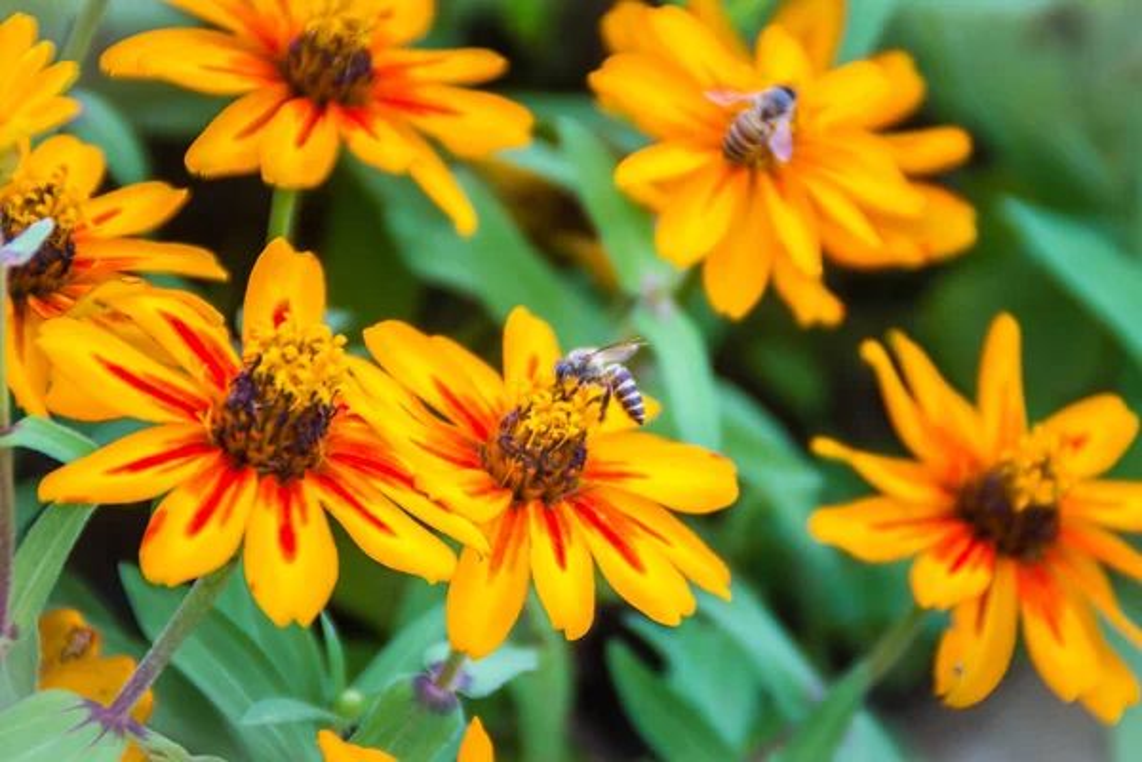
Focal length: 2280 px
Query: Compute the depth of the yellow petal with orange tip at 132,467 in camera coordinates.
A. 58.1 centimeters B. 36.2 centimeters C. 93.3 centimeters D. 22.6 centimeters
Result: D
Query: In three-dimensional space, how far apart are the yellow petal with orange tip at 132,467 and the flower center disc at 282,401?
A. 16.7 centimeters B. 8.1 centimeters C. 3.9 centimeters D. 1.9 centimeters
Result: D
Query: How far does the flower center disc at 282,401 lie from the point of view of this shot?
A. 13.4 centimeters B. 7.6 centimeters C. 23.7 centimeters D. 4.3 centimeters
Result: C
